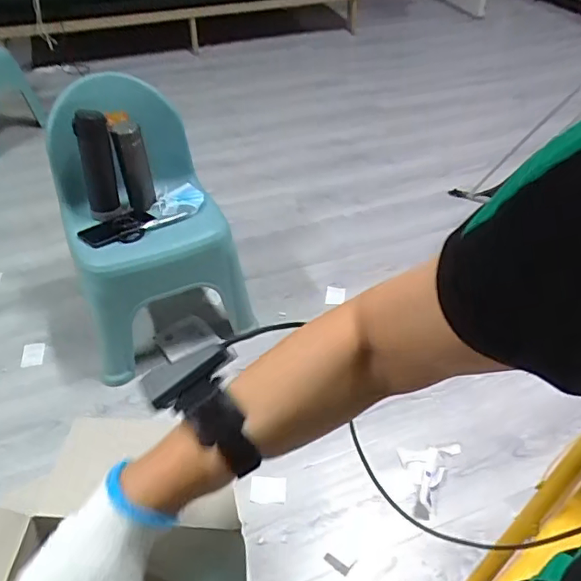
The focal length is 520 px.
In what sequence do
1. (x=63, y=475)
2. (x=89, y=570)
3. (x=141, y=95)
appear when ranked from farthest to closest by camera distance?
(x=141, y=95), (x=63, y=475), (x=89, y=570)

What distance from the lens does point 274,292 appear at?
1.548 meters

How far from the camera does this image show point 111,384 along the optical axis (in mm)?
1241

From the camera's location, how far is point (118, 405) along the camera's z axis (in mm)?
1221

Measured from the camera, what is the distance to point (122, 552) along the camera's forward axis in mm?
342

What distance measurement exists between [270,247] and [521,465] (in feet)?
3.283

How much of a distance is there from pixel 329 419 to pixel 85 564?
7.33 inches

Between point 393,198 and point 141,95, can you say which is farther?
point 393,198

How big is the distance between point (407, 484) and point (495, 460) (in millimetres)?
206

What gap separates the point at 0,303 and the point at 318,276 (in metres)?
0.909

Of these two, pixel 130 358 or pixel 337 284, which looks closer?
pixel 130 358

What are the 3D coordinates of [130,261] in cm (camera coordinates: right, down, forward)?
(-34.1, -6.1, 111.9)

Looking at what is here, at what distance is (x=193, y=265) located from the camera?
1163mm

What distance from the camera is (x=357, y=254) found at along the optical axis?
5.419 feet

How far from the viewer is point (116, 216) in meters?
1.223

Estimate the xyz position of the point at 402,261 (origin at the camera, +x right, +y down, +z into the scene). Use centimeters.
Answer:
(35.3, -9.1, 165.0)

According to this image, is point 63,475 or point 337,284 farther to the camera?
point 337,284

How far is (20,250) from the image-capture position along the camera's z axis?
1656 mm

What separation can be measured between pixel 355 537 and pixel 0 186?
1680 mm

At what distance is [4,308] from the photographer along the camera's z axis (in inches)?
58.06

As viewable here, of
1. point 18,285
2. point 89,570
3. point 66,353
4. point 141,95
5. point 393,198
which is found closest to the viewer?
point 89,570

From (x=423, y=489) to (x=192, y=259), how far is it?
673 millimetres

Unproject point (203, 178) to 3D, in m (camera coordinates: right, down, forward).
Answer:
(-0.328, -0.421, 1.978)
